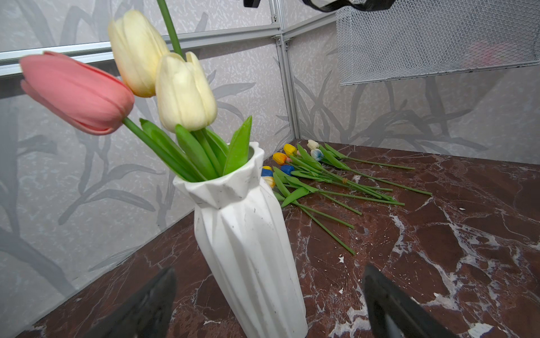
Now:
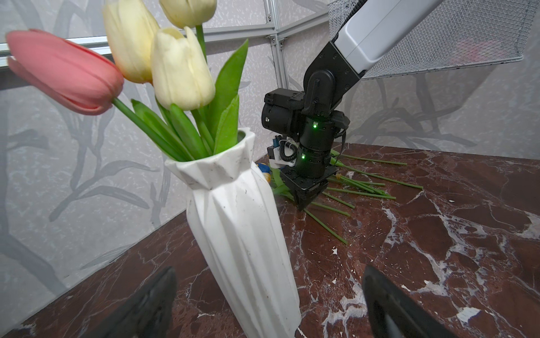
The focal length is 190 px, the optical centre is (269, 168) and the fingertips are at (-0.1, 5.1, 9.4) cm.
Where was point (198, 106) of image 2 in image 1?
[206, 124]
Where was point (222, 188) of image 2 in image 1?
[230, 207]
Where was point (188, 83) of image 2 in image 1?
[197, 103]
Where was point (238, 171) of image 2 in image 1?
[247, 190]
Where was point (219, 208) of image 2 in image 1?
[227, 228]
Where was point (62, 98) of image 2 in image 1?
[74, 121]
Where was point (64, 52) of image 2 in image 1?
[76, 75]
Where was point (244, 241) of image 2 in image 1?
[252, 260]
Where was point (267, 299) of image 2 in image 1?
[274, 314]
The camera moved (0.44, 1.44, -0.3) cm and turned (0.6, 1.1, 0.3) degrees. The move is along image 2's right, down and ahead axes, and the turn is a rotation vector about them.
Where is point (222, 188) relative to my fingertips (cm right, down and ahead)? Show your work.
Match in image 1: (230, 207)
Lens distortion: small
Corrected for the turn = (230, 207) rotated by (-0.6, -1.1, -0.3) degrees = (226, 209)
Disparity in y = 209 - 188 = 21 px
Pixels from centre = 209 - 168 = 41 px
Depth = (focal length · move down - pixels from centre · move ahead) / disparity = (190 · 1.44 - 41 · (-0.3)) / 21 = (273.6 - (-12.3)) / 21 = 285.9 / 21 = 13.6 cm
Right of the camera = (x - centre x) · depth / focal length = (222 - 269) · 13.6 / 190 = -3.4 cm
Down from the camera = (y - centre y) · depth / focal length = (188 - 168) · 13.6 / 190 = 1.4 cm
From the fingertips = (right, down, depth) - fingertips = (-3.4, 1.4, 13.6) - (-0.1, 5.1, 9.4) = (-3.3, -3.7, 4.2) cm
Between the fingers? no
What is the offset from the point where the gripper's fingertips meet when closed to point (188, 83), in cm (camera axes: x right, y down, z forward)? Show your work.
Match in image 1: (197, 103)
Lens distortion: small
Corrected for the turn = (197, 103) rotated by (-0.6, -1.1, -0.3) degrees = (193, 105)
Disparity in y = 105 - 83 = 22 px
Pixels from centre = 105 - 168 = -63 px
Depth = (focal length · move down - pixels from centre · move ahead) / disparity = (190 · 1.44 - (-63) · (-0.3)) / 22 = (273.6 - 18.9) / 22 = 254.7 / 22 = 11.6 cm
Right of the camera ≈ -5.0 cm
Down from the camera ≈ -4.8 cm
From the fingertips = (right, down, depth) - fingertips = (-5.0, -4.8, 11.6) - (-0.1, 5.1, 9.4) = (-4.9, -9.9, 2.2) cm
Between the fingers? no
